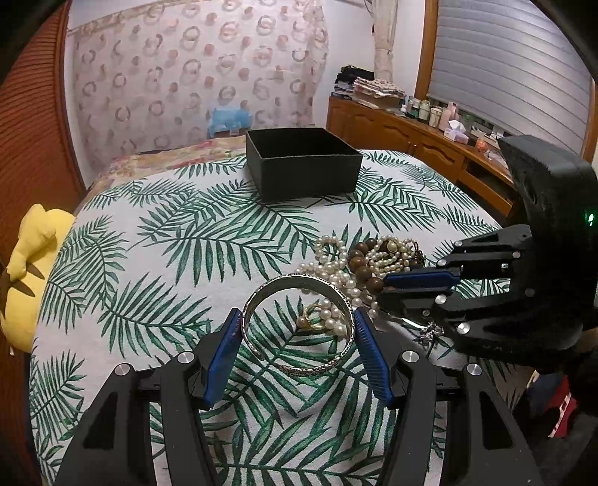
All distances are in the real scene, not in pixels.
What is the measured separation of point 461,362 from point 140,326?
0.859 feet

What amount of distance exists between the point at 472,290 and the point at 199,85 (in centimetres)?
216.7

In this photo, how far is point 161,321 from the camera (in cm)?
15.0

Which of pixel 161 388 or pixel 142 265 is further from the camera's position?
pixel 142 265

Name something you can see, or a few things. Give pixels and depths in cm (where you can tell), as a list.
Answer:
- gold ring [314,322]
- open black box [303,176]: 25.6 cm
- silver bangle [295,279]
- leaf-print tablecloth [168,239]: 21.4 cm
- yellow plush toy [30,269]
- wooden cabinet [430,142]: 114.0 cm

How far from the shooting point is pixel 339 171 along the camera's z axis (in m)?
0.27

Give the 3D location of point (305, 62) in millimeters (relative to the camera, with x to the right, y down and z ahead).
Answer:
(61, -1745, 1558)

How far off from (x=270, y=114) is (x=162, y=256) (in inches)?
82.53

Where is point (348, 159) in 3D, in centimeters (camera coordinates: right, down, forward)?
(6.0, -11.5, 25.9)

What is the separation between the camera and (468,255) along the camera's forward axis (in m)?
0.14

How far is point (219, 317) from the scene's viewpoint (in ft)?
0.53

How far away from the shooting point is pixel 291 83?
168.1 centimetres

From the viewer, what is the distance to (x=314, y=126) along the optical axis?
2.07 metres

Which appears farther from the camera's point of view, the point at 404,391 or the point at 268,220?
the point at 268,220

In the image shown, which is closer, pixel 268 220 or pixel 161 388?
pixel 161 388

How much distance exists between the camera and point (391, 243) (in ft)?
0.69

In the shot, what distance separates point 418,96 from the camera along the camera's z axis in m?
1.42

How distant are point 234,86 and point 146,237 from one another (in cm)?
201.2
